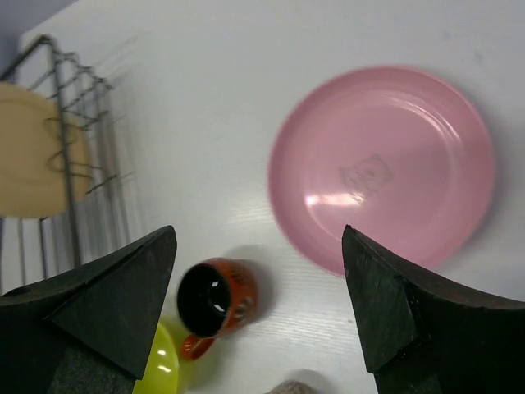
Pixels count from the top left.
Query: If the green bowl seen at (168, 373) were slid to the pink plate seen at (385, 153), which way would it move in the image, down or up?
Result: up
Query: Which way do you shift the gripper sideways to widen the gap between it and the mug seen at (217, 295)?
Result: right
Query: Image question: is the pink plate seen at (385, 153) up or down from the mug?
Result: up
